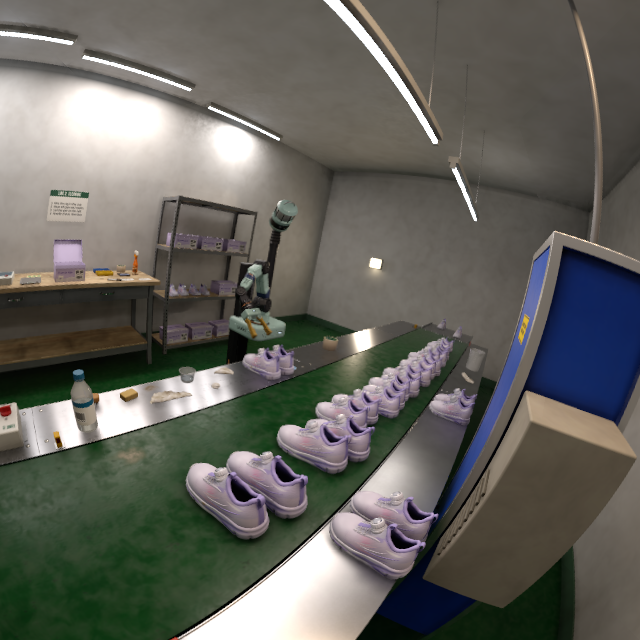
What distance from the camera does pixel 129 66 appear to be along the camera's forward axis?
150.3 cm

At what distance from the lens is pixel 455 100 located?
1.757 metres

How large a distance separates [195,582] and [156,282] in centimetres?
255.4

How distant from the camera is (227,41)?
140.5cm

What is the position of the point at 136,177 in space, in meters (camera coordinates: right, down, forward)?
(-1.921, -1.492, 2.392)

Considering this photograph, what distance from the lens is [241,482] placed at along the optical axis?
21.25 inches

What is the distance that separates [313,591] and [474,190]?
469.8 cm

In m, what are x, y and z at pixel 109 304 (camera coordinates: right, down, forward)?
(-2.270, -0.167, 2.590)

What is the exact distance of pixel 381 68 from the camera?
1608 millimetres

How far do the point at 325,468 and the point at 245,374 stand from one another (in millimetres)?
637

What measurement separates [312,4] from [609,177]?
3045mm

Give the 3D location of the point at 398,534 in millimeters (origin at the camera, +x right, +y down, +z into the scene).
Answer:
(162, 442, 475)

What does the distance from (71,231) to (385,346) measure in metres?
3.074

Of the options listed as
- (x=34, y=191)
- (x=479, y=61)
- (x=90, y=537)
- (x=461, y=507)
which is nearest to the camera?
(x=90, y=537)

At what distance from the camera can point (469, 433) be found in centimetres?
248.2

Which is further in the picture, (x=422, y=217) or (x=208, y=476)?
(x=422, y=217)

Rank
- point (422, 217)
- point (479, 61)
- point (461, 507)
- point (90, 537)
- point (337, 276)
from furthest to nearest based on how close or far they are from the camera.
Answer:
point (337, 276) > point (422, 217) > point (479, 61) > point (461, 507) > point (90, 537)

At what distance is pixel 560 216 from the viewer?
116.24 inches

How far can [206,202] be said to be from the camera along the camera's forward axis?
9.112 ft

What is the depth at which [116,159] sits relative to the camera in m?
2.133

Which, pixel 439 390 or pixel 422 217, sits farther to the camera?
pixel 422 217

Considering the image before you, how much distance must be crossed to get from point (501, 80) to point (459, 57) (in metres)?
0.356

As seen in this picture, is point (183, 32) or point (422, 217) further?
point (422, 217)
